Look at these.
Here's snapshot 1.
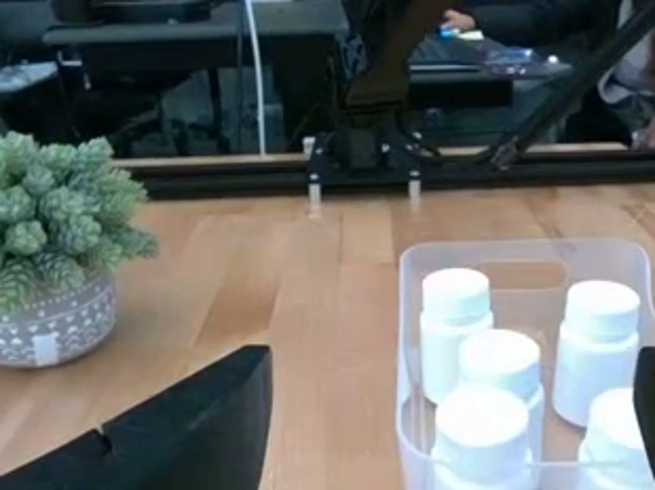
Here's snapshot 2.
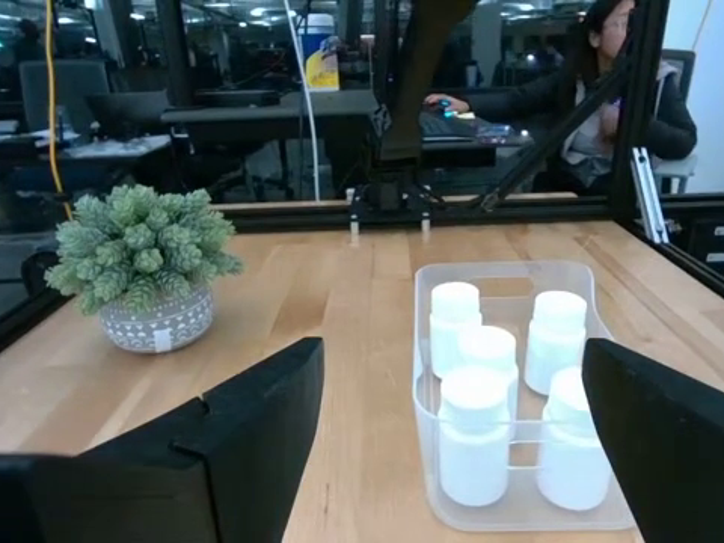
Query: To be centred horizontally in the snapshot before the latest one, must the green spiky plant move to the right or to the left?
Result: right
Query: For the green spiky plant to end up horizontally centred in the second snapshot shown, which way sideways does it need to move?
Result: right
